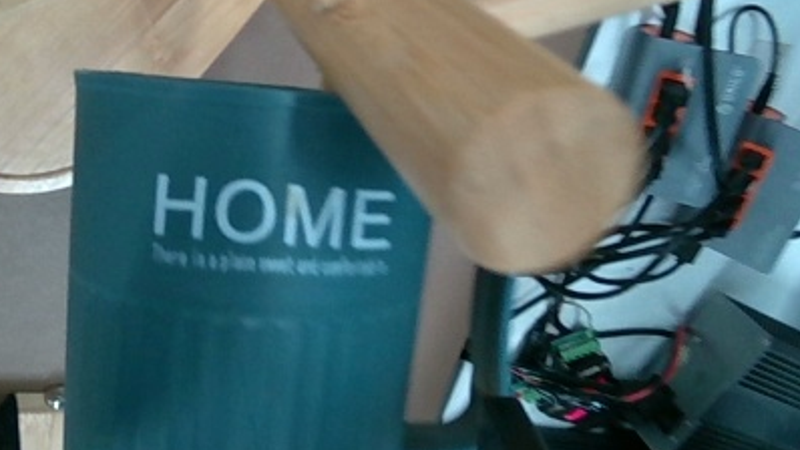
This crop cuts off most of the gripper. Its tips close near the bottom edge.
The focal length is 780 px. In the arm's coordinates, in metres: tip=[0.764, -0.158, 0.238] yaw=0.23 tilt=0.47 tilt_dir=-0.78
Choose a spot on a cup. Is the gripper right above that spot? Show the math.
Cup: at (248, 258)
Spot straight below the gripper: (249, 441)
Offset right in the picture ≈ 0.001 m
Offset up in the picture ≈ 0.050 m
Picture right, in the arm's axes = (cos(yaw), sin(yaw)) = (cos(0.23), sin(0.23)) = (0.974, 0.228)
Picture up, in the arm's axes = (-sin(yaw), cos(yaw)) = (-0.228, 0.974)
Move = offset right × picture right + offset up × picture up = 0.001 × (0.974, 0.228) + 0.050 × (-0.228, 0.974) = (-0.010, 0.049) m
Target = tip + move = (0.764, -0.158) + (-0.010, 0.049) = (0.754, -0.109) m
Length of the move = √((-0.010)² + 0.049²) = 0.050 m
Lined up (within 0.02 m)? 0.050 ≥ 0.02, so no
